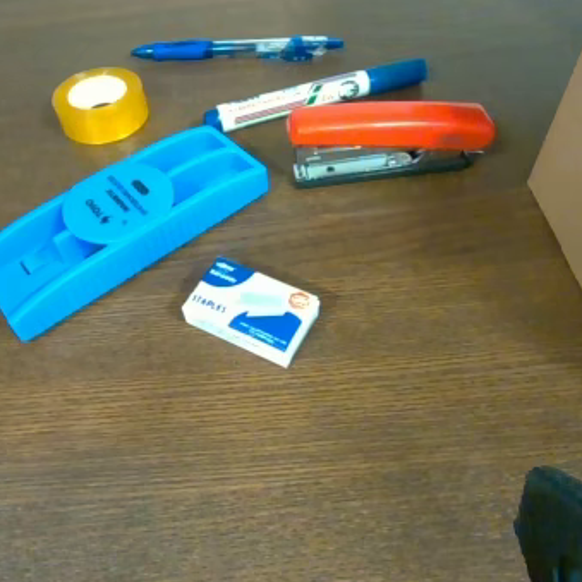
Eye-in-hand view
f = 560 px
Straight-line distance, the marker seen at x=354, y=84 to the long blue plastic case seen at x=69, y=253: nineteen centimetres.
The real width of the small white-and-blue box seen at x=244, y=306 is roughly three centimetres.
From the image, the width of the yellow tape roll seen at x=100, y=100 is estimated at five centimetres.
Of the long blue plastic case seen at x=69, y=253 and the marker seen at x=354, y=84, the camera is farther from the marker.
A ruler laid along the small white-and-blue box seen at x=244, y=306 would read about five centimetres.
